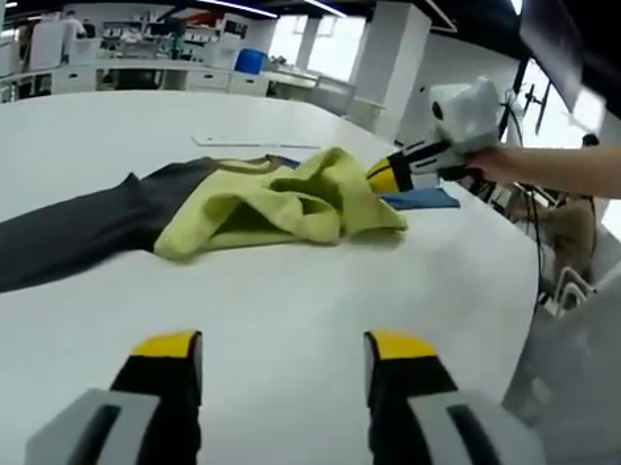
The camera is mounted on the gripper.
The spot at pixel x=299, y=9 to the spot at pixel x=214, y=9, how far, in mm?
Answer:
2123
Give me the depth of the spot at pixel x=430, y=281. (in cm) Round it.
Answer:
32
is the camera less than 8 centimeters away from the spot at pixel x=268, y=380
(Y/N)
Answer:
N.
